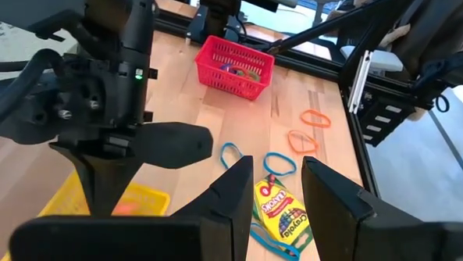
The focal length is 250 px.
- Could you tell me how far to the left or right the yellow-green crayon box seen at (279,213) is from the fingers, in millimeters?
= 30 right
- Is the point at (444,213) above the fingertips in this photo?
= no
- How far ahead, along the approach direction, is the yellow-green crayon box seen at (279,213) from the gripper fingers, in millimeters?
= 211
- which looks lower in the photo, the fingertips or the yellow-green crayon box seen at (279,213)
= the yellow-green crayon box seen at (279,213)
